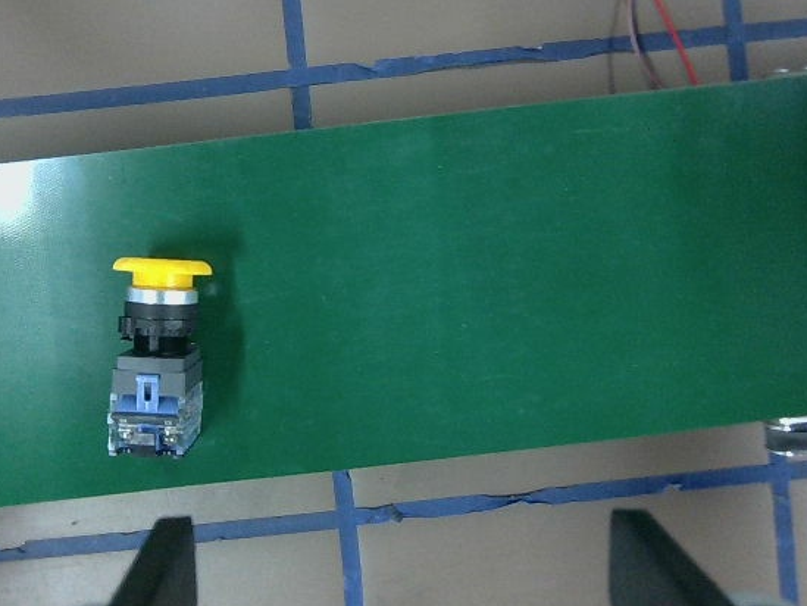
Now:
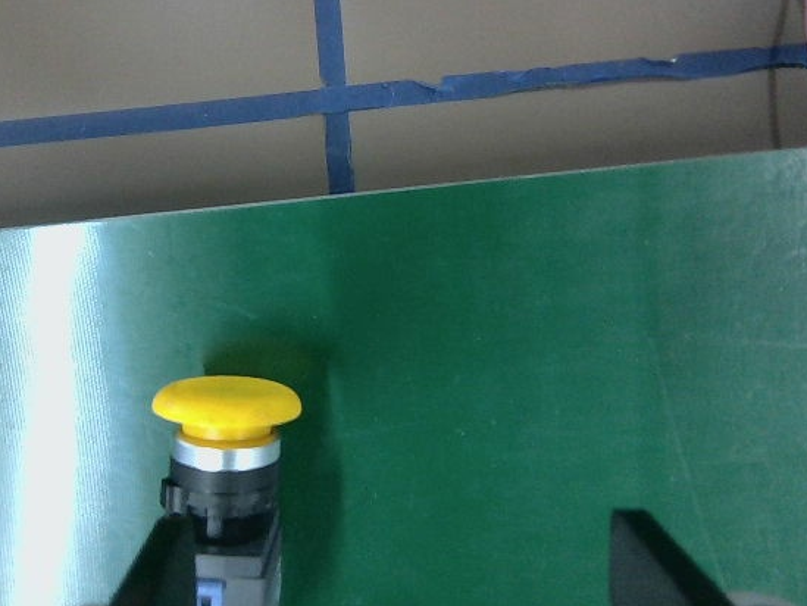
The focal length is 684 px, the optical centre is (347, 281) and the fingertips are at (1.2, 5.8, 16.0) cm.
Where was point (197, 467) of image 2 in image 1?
[142, 302]
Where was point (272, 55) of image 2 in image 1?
[253, 44]
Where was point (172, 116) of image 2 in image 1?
[180, 90]
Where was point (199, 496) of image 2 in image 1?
[143, 321]
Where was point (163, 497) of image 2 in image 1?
[120, 326]
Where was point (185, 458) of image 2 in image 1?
[134, 298]
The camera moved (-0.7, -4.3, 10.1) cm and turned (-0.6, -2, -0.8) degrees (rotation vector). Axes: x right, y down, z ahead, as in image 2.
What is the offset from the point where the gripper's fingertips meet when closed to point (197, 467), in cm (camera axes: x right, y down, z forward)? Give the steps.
In image 1: (142, 302)
Lens distortion: small
With the camera's turn undone = (142, 302) rotated by (0.6, 2, 0.8) degrees = (168, 292)
Shift in y = 292 - 467 = -175 px
Pixels from centre = 292 - 281 = 11 px
Depth = (focal length * move down - pixels from centre * move ahead) / shift = (684 * (-4.3) - 11 * 10.1) / (-175) = (-2941.2 - 111.1) / (-175) = -3052.3 / (-175) = 17.4 cm
Right of the camera = (x - centre x) * depth / focal length = (197 - 347) * 17.4 / 684 = -3.8 cm
Down from the camera = (y - centre y) * depth / focal length = (467 - 281) * 17.4 / 684 = 4.7 cm
From the fingertips = (right, down, depth) - fingertips = (-3.8, 4.7, 17.4) - (1.2, 5.8, 16.0) = (-5.0, -1.1, 1.4) cm
Between the fingers? maybe
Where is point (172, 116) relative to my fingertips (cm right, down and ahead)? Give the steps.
In image 1: (180, 90)
Lens distortion: small
With the camera's turn undone = (180, 90) rotated by (0.6, 2, 0.8) degrees = (207, 82)
Shift in x = 207 - 172 = 35 px
Pixels from centre = 207 - 347 = -140 px
Depth = (focal length * move right - pixels from centre * move ahead) / shift = (684 * (-0.7) - (-140) * 10.1) / 35 = (-478.8 - (-1414)) / 35 = 935.2 / 35 = 26.7 cm
Right of the camera = (x - centre x) * depth / focal length = (172 - 347) * 26.7 / 684 = -6.8 cm
Down from the camera = (y - centre y) * depth / focal length = (116 - 281) * 26.7 / 684 = -6.4 cm
From the fingertips = (right, down, depth) - fingertips = (-6.8, -6.4, 26.7) - (1.2, 5.8, 16.0) = (-8.0, -12.2, 10.7) cm
Between the fingers? no
